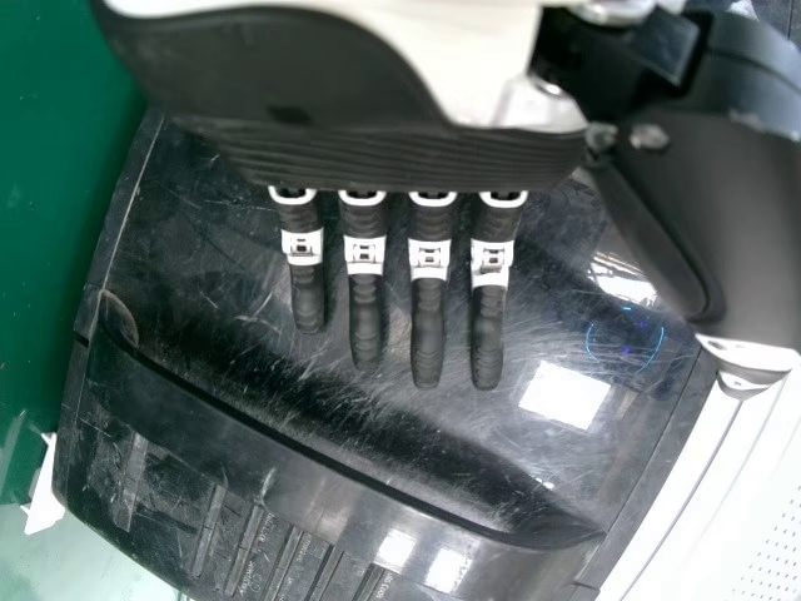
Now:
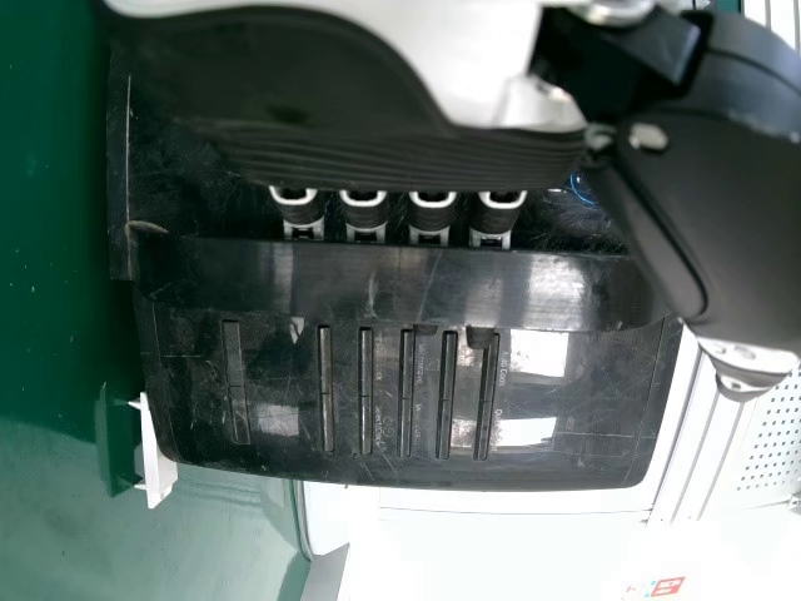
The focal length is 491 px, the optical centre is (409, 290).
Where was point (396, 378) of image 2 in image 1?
[277, 547]
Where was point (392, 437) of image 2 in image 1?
[256, 593]
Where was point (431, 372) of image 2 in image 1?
[312, 557]
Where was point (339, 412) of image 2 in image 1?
[215, 549]
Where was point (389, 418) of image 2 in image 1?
[259, 577]
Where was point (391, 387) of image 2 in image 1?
[270, 552]
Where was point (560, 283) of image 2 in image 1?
[450, 558]
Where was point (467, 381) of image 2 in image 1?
[345, 580]
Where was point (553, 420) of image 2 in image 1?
out of view
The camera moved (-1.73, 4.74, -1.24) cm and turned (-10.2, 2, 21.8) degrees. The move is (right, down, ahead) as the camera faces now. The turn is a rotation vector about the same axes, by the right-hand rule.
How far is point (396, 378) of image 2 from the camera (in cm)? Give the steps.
Same point in image 1: (277, 547)
Lens distortion: too large to triangulate
Depth by eye ≈ 20.1 cm
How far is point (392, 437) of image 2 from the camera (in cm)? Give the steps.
Same point in image 1: (256, 593)
Lens distortion: too large to triangulate
Depth by eye ≈ 20.8 cm
